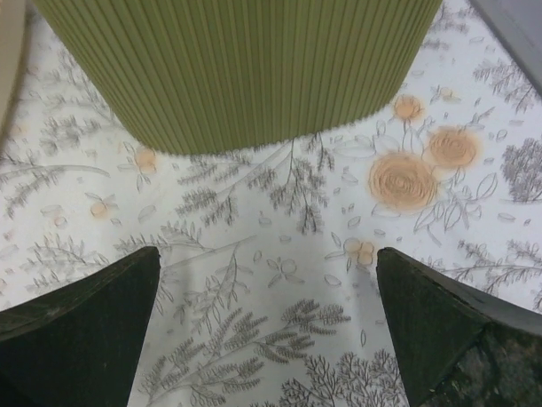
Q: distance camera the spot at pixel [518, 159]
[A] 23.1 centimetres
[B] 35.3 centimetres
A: A
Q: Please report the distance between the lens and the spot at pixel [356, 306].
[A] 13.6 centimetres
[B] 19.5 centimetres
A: B
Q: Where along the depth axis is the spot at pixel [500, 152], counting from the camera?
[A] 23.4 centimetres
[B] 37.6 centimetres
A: A
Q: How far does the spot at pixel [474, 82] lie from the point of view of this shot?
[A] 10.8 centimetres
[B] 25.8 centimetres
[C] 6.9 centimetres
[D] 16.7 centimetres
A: B
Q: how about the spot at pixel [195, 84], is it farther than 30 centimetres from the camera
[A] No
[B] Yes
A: A
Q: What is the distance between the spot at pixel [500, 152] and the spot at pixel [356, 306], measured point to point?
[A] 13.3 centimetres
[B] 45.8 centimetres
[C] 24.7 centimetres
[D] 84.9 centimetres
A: A
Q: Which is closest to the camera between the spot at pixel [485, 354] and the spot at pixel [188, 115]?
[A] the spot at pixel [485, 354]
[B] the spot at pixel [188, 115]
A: A
